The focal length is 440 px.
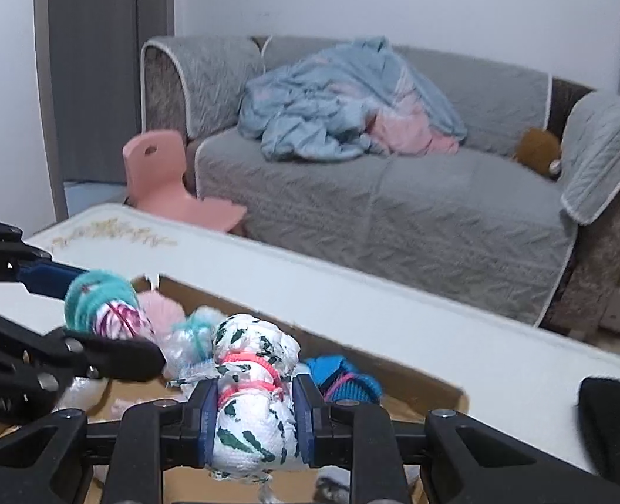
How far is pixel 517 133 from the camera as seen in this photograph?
1.442m

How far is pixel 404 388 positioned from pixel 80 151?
2389 millimetres

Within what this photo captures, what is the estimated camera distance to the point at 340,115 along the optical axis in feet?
4.207

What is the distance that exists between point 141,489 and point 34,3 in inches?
66.32

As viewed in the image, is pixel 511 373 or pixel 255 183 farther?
pixel 255 183

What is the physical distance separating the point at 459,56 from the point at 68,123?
6.517ft

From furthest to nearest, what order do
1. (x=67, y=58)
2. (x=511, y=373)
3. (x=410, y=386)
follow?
(x=67, y=58) > (x=511, y=373) > (x=410, y=386)

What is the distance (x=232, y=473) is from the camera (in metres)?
0.108

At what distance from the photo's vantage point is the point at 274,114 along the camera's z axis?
1.364 meters

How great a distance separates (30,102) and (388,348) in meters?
1.491

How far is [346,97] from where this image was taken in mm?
1347

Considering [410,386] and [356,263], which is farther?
[356,263]

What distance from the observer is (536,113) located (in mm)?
1395

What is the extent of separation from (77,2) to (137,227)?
1927 millimetres

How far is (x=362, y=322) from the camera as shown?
45.2 centimetres

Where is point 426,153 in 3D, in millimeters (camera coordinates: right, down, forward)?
(389, -328, 1385)

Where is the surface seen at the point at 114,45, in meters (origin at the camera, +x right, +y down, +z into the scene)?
(-0.947, -1.069, 1.870)

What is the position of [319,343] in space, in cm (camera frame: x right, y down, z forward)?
(0.8, 7.5, 35.2)

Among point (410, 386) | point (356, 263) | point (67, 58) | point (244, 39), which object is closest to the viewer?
point (410, 386)

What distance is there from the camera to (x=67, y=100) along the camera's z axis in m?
2.003

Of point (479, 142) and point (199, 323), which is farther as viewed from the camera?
point (479, 142)

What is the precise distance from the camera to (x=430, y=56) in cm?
152.5

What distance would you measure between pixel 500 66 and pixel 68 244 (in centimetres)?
155.0
